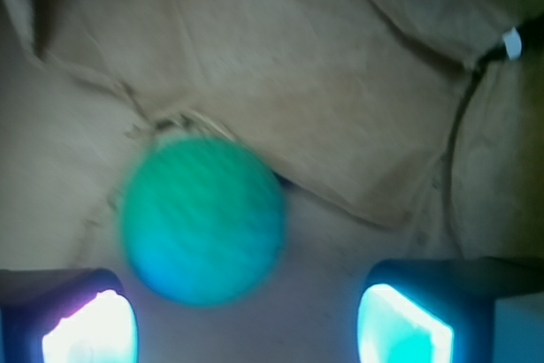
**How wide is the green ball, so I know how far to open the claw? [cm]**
3.5 cm

